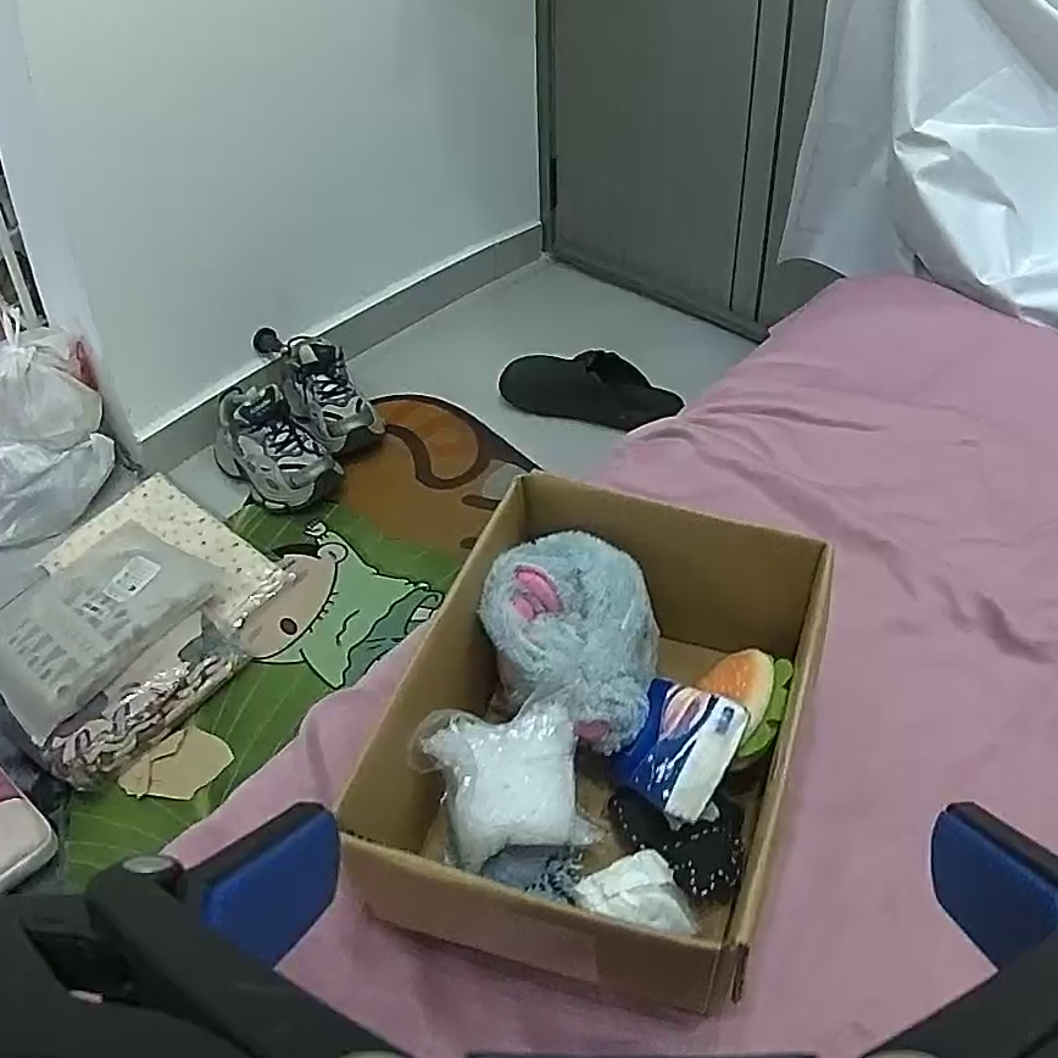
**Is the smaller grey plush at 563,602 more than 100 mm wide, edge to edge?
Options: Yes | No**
No

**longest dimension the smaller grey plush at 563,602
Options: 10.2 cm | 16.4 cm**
10.2 cm

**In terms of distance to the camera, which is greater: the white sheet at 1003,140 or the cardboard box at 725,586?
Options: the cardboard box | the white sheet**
the white sheet

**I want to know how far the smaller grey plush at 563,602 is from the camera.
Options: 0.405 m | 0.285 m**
0.405 m

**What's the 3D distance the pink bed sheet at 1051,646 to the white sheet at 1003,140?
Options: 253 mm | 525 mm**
525 mm

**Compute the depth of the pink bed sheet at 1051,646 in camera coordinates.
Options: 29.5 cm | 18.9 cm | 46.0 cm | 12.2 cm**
46.0 cm

